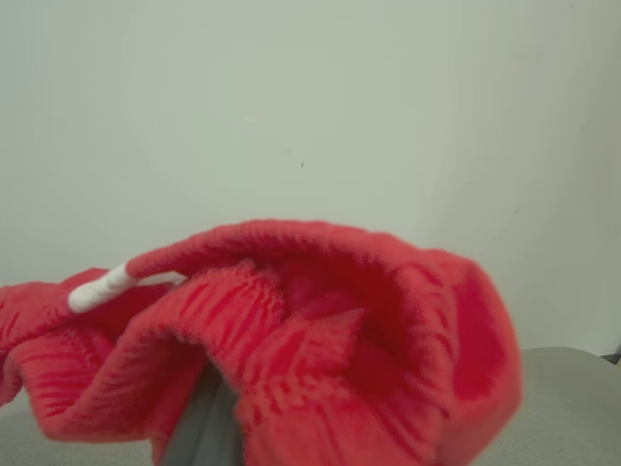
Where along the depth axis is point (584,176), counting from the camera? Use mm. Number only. 988
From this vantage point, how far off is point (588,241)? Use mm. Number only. 1009
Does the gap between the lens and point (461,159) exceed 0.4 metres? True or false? True
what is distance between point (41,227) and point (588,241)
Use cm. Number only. 109.2
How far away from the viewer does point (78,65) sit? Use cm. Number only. 50.5
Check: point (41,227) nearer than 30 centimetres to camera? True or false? False
